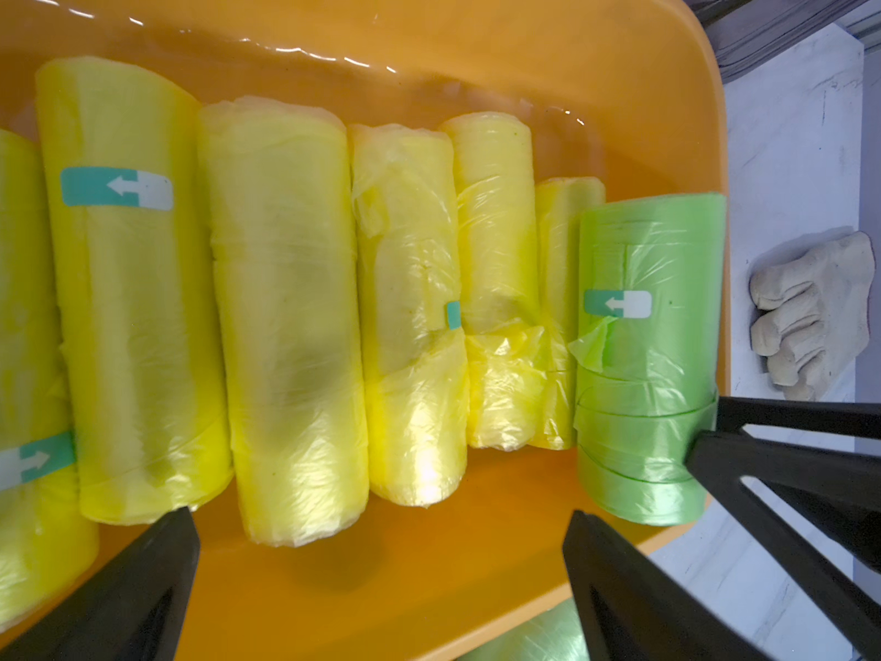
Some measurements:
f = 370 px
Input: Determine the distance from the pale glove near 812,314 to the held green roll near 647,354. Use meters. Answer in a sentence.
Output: The direct distance between the pale glove near 812,314 and the held green roll near 647,354 works out to 0.37 meters.
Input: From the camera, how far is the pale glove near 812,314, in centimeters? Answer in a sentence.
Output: From the lens, the pale glove near 812,314 is about 36 centimeters away.
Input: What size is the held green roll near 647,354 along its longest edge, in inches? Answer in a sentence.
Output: The longest measurement of the held green roll near 647,354 is around 5 inches.
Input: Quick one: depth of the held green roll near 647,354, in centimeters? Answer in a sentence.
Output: From where the picture was taken, the held green roll near 647,354 is about 15 centimeters away.
